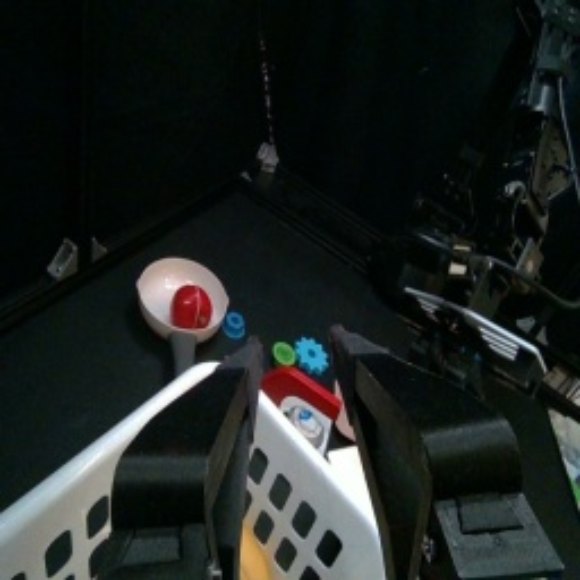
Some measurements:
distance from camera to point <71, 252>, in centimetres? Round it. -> 47 centimetres.
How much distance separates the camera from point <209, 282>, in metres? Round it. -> 0.54 metres.
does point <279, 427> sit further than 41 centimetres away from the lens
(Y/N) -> N.
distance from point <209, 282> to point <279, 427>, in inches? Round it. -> 11 inches.
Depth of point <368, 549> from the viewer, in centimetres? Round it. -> 26 centimetres.
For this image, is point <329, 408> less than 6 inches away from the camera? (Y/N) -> N.
